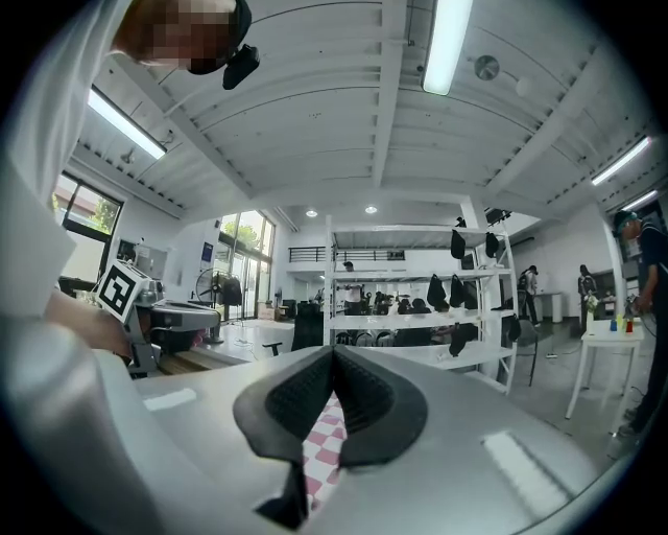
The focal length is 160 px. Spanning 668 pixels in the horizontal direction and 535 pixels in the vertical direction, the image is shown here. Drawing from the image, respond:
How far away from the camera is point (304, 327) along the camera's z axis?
170.5 centimetres

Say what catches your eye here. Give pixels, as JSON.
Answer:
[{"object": "cloth", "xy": [325, 444]}]

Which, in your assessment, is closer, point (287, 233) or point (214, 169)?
point (214, 169)

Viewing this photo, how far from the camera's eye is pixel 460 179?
1.718m

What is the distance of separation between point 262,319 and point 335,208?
469.8 cm

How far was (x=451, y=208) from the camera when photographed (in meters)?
4.434

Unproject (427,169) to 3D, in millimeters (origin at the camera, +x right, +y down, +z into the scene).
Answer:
(1172, -1252, 1687)

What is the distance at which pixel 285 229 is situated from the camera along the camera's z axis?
21.868 feet

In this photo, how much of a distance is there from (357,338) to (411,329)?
77.4cm

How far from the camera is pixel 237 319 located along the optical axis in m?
4.280

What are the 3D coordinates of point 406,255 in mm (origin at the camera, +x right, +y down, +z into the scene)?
(2912, -469, 6246)

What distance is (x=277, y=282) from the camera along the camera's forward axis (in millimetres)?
6046

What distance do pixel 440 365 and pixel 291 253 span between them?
20.746 feet

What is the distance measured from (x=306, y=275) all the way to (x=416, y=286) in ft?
14.059

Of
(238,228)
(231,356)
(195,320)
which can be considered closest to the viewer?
(195,320)

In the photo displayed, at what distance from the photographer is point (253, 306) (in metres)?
5.102

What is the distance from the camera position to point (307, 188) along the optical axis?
201.0cm

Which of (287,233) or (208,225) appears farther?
(287,233)
